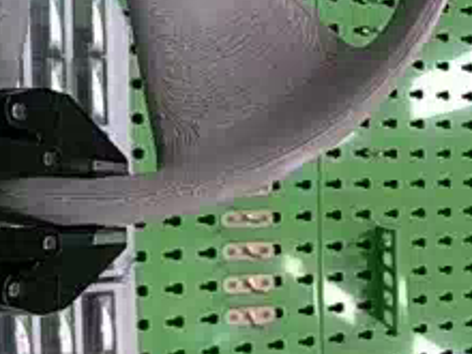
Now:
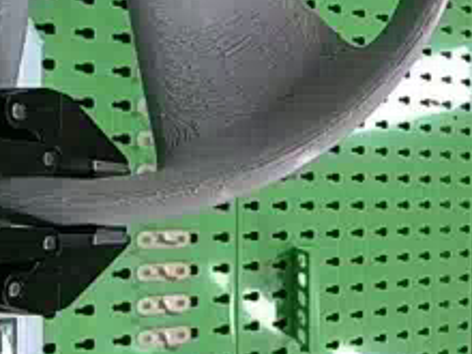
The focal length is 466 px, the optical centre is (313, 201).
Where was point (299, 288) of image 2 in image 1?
[384, 268]
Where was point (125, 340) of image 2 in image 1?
[212, 318]
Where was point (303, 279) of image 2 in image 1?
[389, 259]
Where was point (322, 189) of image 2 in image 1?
[406, 167]
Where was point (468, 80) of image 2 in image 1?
out of view
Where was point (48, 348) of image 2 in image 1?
[141, 324]
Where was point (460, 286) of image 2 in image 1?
out of view
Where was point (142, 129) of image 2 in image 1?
hidden
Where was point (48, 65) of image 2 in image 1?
[135, 50]
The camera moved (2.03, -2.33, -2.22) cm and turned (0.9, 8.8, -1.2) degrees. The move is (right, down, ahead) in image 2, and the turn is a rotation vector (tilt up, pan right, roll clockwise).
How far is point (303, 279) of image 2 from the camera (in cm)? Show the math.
Match in image 1: (389, 259)
Lens distortion: small
Without the rotation = (389, 259) rotated by (-0.9, -8.8, 1.2) degrees = (316, 266)
Disparity in x = 316 − 303 = 13 px
Pixels from centre = 316 − 313 = 3 px
Depth = (focal length × move right − pixels from centre × move ahead) / disparity = (466 × 2.03 − 3 × (-2.22)) / 13 = (945.98 − (-6.66)) / 13 = 952.64 / 13 = 73.3 cm
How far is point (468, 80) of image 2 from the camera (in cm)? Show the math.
Match in image 1: out of view, so can't triangulate
Depth by eye ≈ 93.8 cm
